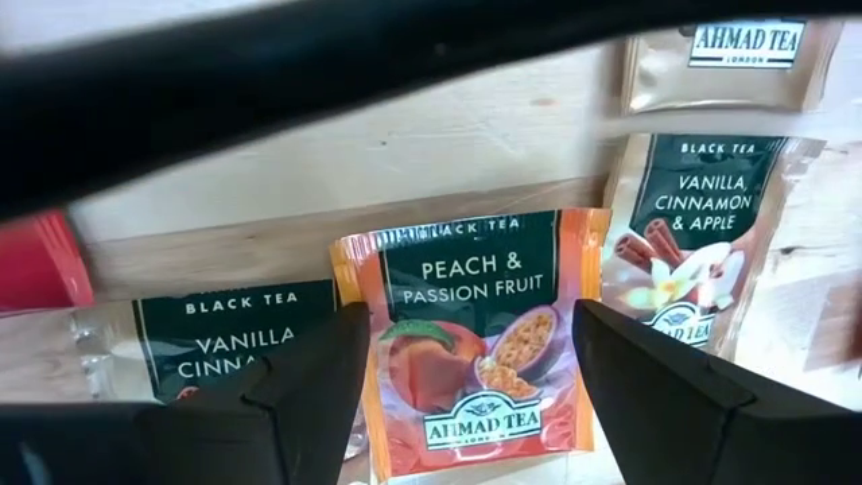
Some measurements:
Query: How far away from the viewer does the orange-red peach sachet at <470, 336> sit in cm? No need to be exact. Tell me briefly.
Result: Somewhere near 11 cm.
